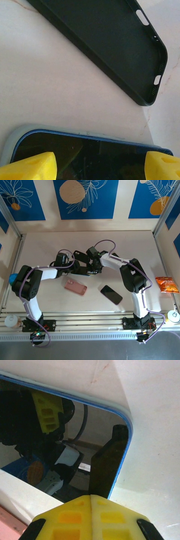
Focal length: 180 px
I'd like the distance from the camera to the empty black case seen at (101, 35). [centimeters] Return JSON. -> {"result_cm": 13.9}
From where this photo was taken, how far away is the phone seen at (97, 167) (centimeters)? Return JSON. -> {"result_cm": 12.6}
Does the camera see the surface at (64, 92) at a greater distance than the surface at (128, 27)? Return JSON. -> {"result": false}
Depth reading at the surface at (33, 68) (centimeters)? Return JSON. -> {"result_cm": 10.7}
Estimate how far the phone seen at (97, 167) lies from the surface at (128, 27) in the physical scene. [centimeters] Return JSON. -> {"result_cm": 12.1}
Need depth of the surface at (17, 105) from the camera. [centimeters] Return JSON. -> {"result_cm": 10.0}
